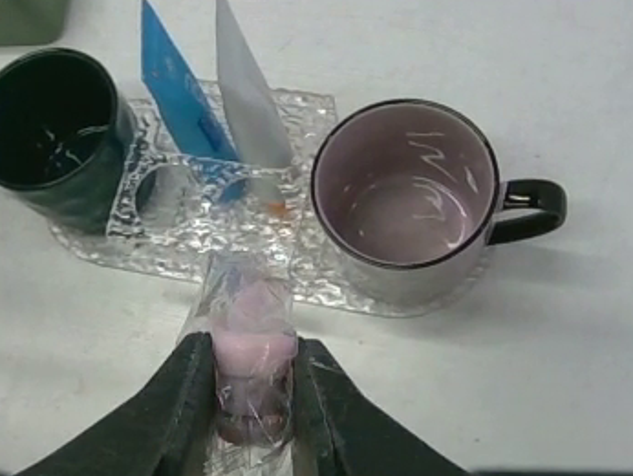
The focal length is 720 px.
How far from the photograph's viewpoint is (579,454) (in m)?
0.382

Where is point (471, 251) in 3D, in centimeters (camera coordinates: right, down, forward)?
(7.2, 0.7, 34.2)

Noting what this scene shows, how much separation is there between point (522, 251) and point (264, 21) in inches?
9.09

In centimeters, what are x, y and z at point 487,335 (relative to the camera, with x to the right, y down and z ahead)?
(9.5, 5.5, 40.8)

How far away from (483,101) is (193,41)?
20.0 cm

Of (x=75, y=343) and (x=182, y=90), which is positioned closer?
(x=182, y=90)

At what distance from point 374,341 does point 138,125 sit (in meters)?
0.178

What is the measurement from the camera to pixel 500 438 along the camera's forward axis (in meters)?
0.390

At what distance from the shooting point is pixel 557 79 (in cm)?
45.4

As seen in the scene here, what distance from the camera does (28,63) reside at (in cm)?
40.3

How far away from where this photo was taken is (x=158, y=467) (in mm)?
78

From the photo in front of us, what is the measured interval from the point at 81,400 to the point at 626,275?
323 mm

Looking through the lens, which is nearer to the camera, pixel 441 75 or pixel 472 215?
pixel 472 215

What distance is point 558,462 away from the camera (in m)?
0.382

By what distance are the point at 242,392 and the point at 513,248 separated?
0.999 feet

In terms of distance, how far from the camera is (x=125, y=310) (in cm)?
43.9

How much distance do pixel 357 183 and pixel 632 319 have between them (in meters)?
0.167

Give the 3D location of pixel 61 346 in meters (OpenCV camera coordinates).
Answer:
(-0.159, 0.068, 0.437)

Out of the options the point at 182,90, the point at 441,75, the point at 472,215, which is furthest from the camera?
the point at 441,75

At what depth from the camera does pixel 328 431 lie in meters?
0.094

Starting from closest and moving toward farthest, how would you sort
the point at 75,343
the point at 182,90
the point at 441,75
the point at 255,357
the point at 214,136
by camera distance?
the point at 255,357 → the point at 182,90 → the point at 214,136 → the point at 75,343 → the point at 441,75

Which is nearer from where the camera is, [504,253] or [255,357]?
[255,357]

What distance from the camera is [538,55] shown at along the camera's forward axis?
1.511 ft
